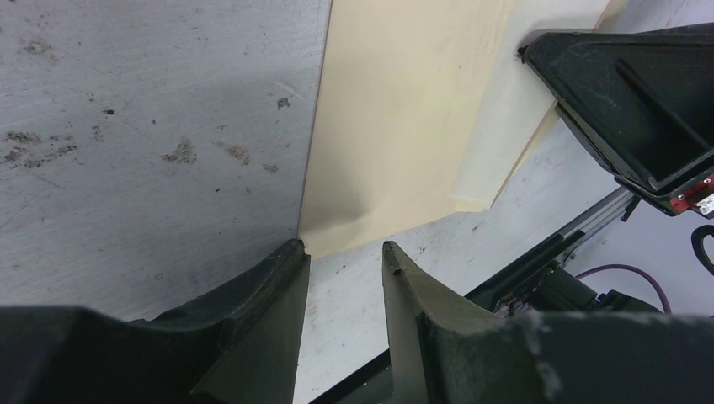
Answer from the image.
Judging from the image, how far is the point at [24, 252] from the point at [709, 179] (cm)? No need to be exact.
Straight line: 23cm.
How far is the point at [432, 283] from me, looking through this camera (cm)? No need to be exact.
That's 10cm.
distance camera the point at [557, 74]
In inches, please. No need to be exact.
About 6in.
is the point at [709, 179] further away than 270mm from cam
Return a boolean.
false
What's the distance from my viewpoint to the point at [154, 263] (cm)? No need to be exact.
That's 11cm.
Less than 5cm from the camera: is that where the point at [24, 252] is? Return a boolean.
false
